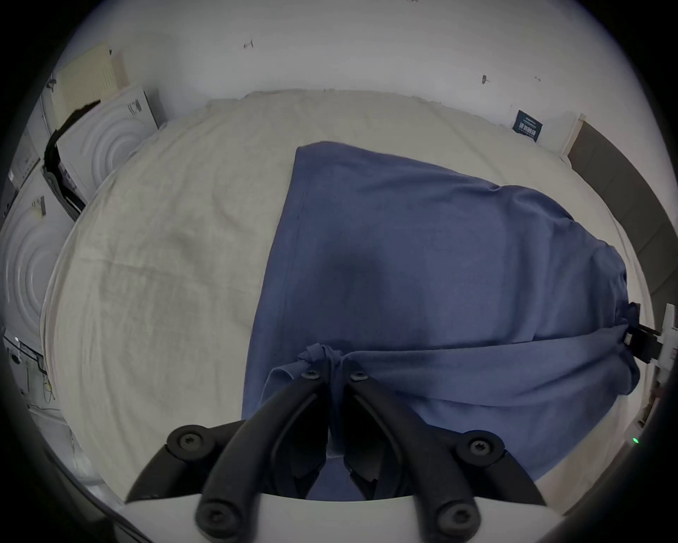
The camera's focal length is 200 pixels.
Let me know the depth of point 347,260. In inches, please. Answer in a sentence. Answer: Seen from the camera, point 347,260 lies at a depth of 6.6 inches.
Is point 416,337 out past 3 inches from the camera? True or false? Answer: true
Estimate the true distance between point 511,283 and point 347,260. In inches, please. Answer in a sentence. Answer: The real-world distance between point 511,283 and point 347,260 is approximately 7.1 inches.
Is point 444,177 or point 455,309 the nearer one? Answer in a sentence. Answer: Between point 444,177 and point 455,309, the lens is nearest to point 455,309.
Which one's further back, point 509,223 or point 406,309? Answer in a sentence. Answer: In terms of distance to the camera, between point 509,223 and point 406,309 the larger belongs to point 509,223.
